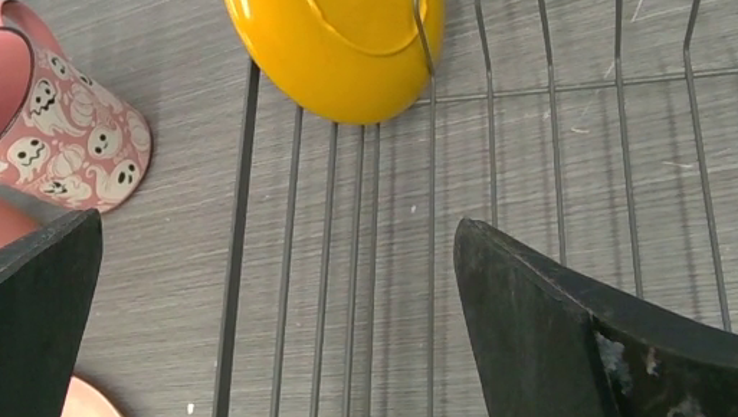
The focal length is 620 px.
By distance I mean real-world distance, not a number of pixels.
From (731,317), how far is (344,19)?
8.51 inches

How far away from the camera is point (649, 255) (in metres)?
0.314

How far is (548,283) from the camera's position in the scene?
106mm

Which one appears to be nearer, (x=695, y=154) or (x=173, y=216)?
(x=695, y=154)

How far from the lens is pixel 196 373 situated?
36.6 centimetres

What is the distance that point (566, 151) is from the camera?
1.111 feet

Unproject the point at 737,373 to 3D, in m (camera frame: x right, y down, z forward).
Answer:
(0.034, 0.015, 0.064)

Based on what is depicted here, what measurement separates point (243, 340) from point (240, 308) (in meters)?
0.019

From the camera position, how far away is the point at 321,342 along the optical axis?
0.348 m

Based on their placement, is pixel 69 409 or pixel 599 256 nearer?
pixel 599 256

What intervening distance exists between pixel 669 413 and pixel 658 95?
11.57 inches

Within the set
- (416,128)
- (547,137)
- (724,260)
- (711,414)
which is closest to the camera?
(711,414)

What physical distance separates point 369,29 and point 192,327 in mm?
207

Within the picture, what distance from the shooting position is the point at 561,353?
0.326ft

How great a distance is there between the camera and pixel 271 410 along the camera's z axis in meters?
0.345

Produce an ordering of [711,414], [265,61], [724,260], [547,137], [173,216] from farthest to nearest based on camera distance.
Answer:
[173,216] → [547,137] → [724,260] → [265,61] → [711,414]

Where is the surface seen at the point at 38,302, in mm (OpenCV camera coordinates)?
(-61, 18, 109)

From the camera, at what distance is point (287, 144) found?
1.284ft

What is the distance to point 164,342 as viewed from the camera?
0.377 meters

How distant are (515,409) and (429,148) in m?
0.251

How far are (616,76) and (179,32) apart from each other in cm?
29.9

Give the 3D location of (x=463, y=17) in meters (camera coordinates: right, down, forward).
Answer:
(0.056, -0.116, 0.379)

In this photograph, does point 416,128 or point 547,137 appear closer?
point 547,137
